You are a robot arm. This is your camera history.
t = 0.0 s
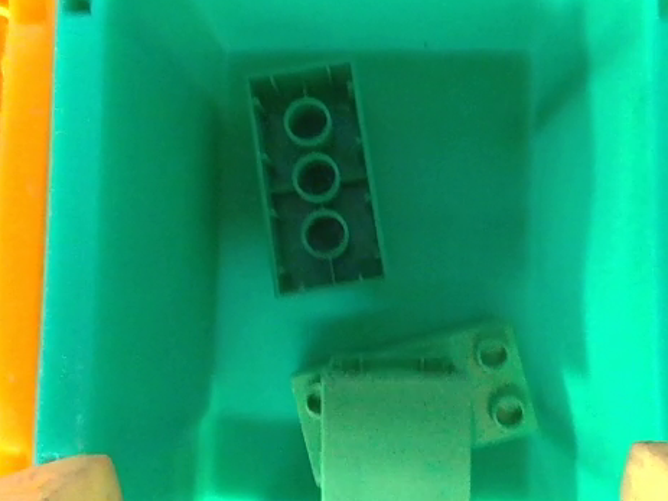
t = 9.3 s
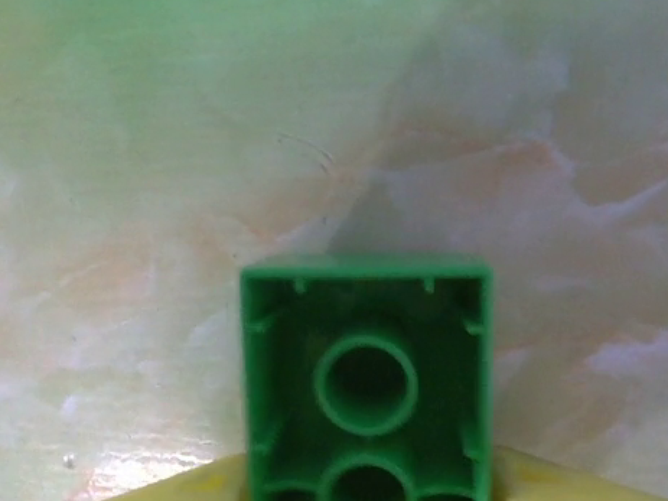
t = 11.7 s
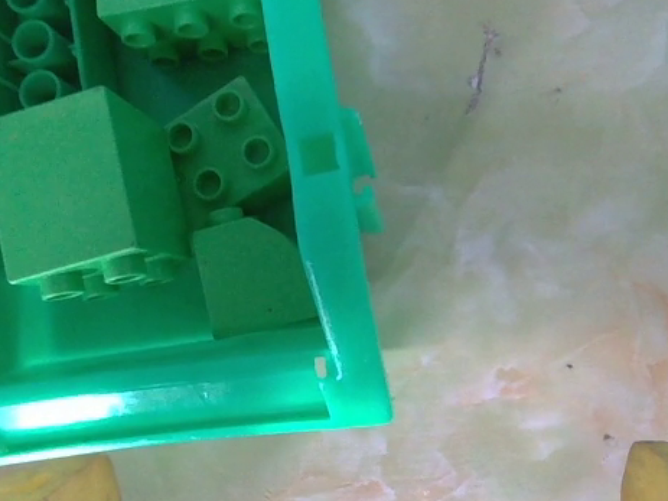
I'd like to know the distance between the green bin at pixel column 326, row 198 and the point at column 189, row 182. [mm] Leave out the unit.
75
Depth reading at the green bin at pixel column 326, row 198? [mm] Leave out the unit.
97
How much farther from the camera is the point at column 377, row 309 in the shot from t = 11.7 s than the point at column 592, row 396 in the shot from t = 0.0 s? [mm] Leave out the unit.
51
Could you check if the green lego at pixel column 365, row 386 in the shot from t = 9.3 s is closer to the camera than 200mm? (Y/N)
Y
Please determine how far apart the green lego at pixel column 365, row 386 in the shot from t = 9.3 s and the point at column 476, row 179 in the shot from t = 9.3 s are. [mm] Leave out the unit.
37
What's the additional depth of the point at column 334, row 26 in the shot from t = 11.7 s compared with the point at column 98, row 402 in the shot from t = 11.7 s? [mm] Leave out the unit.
44
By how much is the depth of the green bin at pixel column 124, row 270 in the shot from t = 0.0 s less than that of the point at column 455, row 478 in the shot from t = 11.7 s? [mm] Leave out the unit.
47
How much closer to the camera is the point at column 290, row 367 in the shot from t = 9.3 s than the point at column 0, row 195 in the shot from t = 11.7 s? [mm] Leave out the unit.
47
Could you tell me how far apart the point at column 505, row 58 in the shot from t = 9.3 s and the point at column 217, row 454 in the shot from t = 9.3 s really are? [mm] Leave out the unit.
82
